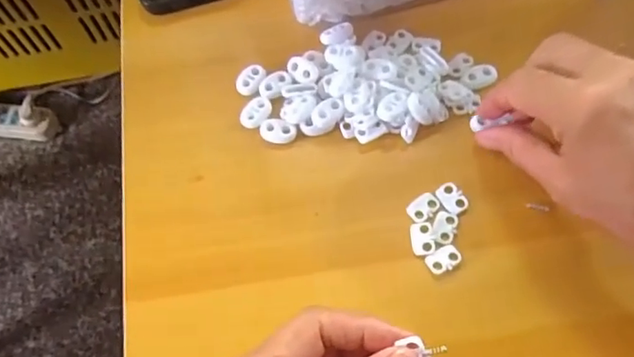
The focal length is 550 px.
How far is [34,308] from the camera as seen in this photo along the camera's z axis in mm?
844

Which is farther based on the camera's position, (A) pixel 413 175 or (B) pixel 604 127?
(A) pixel 413 175

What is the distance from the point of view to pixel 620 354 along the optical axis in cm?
28.5

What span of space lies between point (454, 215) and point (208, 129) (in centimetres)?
15.8

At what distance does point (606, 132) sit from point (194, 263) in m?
0.221

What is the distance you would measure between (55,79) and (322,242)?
815 millimetres

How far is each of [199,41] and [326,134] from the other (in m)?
0.110

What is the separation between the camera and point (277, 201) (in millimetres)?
329

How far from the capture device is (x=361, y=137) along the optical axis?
335 mm

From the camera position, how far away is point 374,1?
0.366 m

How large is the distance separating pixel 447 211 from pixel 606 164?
9.0 centimetres

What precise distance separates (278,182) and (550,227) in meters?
0.158

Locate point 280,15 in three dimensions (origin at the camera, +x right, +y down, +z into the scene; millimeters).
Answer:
(-25, -111, 373)

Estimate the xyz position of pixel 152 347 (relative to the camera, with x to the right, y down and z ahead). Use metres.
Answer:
(-0.089, 0.092, 0.295)

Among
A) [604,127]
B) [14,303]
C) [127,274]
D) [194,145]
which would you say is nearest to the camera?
[604,127]

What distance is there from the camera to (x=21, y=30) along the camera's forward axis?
2.810 ft

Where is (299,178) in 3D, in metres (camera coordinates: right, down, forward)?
(-0.011, 0.000, 0.333)

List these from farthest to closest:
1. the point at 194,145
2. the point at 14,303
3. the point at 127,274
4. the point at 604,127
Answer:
the point at 14,303 > the point at 194,145 > the point at 127,274 > the point at 604,127

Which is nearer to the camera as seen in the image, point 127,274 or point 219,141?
point 127,274

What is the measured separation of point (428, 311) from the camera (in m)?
0.301

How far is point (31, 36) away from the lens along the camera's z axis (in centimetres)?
86.8

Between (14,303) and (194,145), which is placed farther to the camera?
(14,303)

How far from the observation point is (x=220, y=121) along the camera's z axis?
13.66 inches
